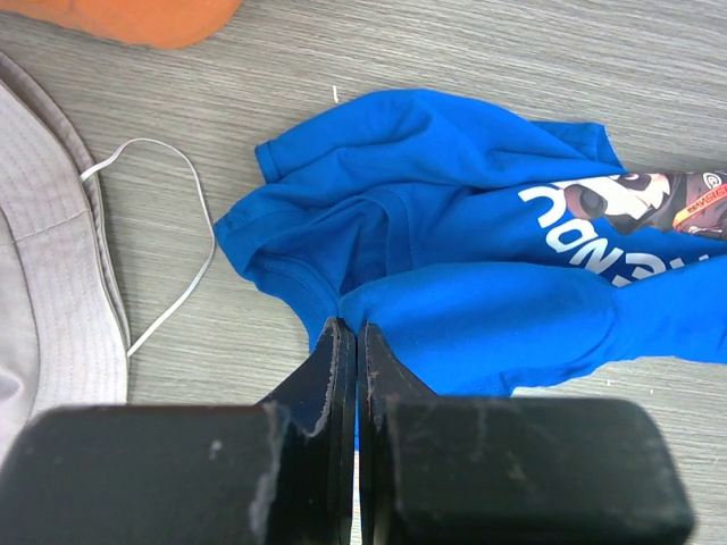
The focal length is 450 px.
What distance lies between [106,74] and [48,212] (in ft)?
0.298

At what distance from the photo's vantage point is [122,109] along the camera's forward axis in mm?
272

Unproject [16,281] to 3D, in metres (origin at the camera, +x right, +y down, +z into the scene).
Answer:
(-0.205, 0.004, 0.259)

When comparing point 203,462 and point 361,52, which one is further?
point 361,52

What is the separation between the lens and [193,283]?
0.940 ft

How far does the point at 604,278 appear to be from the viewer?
266mm

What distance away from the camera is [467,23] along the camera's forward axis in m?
0.282

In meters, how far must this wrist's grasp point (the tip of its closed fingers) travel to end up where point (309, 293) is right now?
0.124

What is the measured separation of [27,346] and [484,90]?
0.325 meters

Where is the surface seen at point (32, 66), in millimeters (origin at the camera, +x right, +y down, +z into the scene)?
(-199, -125, 265)

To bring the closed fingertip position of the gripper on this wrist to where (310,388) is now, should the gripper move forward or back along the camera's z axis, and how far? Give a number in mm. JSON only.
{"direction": "back", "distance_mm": 64}

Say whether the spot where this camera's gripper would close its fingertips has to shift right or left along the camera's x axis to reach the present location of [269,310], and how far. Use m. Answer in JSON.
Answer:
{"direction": "left", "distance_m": 0.059}

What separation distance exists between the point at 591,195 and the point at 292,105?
0.624 feet

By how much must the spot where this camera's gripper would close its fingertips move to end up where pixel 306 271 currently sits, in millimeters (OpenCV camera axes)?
(-32, -20, 118)

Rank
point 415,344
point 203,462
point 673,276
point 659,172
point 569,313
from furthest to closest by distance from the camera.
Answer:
point 659,172, point 673,276, point 569,313, point 415,344, point 203,462

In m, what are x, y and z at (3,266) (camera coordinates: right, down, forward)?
(-0.210, -0.005, 0.256)

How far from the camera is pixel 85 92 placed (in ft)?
0.883

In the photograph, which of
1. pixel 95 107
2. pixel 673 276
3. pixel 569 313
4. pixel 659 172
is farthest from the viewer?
pixel 659 172

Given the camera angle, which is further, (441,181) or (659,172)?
(659,172)

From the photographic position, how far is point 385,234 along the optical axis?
0.895 feet

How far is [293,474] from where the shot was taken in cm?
4.0

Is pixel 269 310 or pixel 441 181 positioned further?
pixel 269 310

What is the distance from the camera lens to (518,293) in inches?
8.81

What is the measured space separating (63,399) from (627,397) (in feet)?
1.249

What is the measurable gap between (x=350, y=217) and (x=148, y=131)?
0.450ft

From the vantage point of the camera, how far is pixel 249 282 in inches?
11.43
